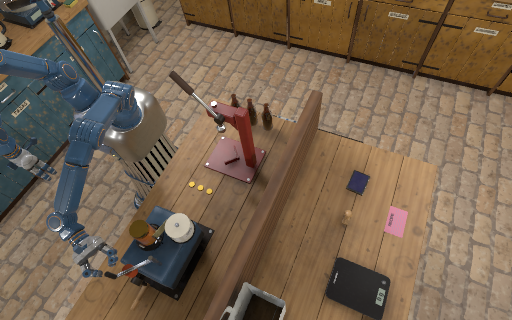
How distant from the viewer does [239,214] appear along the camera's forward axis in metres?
1.412

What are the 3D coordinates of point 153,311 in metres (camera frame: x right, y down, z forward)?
(-0.415, 0.613, 1.234)

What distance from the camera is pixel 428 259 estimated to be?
81.27 inches

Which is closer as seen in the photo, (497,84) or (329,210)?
(329,210)

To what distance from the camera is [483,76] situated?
255.8cm

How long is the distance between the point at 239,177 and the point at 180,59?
2.279 meters

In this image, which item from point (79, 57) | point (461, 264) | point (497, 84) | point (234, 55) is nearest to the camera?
point (79, 57)

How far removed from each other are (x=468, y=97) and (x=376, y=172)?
1.919m

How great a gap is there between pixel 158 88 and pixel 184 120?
0.539 metres

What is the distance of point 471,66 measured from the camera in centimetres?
253.1

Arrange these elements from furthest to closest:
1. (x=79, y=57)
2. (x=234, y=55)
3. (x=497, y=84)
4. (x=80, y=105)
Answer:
(x=234, y=55), (x=497, y=84), (x=80, y=105), (x=79, y=57)

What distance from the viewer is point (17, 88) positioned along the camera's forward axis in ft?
7.268

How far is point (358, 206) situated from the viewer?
4.534ft

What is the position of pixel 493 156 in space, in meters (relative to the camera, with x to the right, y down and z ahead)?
(1.875, -0.028, 2.406)

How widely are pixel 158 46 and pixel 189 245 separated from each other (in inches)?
112.58

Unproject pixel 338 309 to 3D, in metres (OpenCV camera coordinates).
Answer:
(0.319, 0.579, 1.180)

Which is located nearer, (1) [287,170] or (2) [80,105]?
(1) [287,170]

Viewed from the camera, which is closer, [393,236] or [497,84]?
[393,236]

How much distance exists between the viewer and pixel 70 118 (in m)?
2.694

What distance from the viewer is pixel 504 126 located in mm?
2536

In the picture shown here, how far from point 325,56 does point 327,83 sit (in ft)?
1.227

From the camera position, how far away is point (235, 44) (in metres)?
3.347

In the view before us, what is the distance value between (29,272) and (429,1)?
11.762 ft
